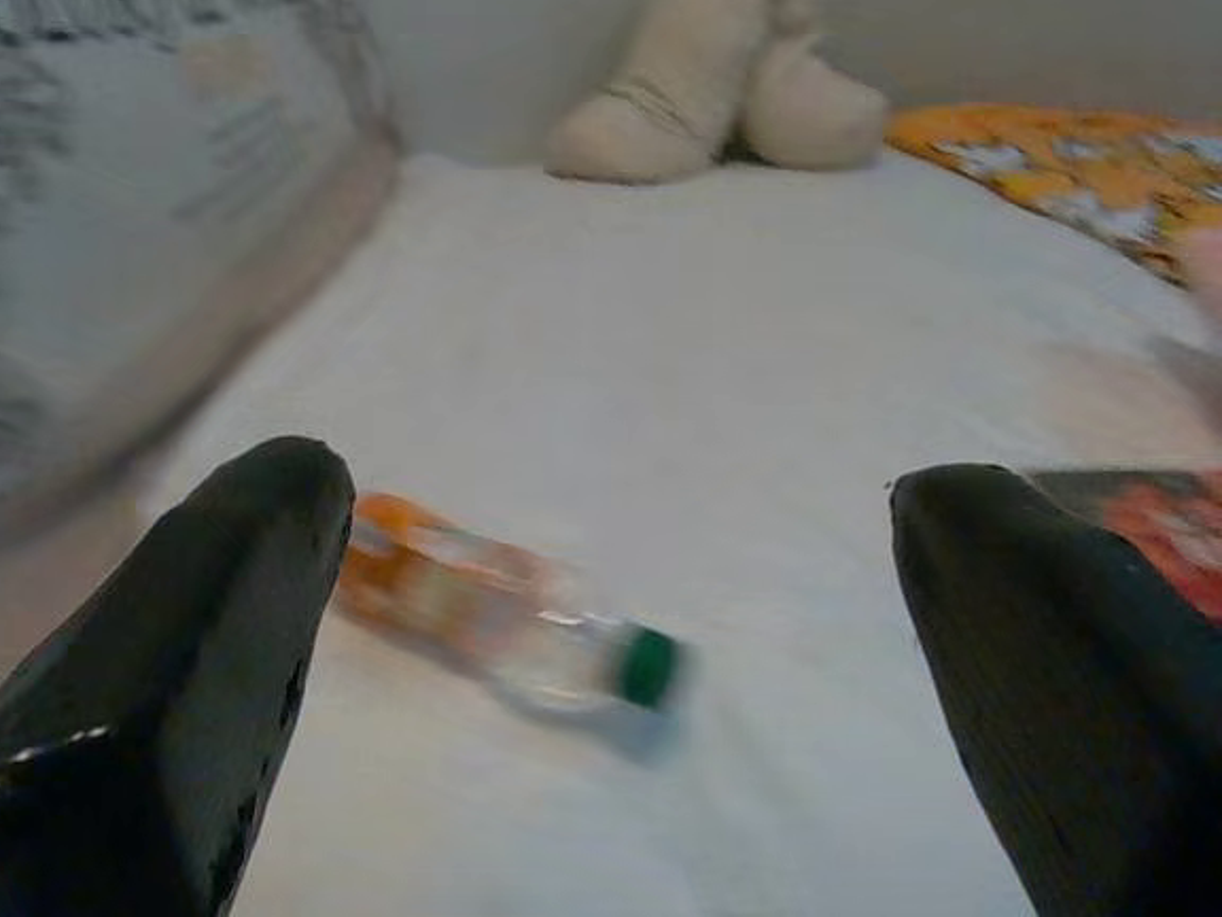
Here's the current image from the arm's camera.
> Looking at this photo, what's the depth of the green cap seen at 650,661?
32.4cm
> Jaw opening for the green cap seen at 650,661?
2.2cm
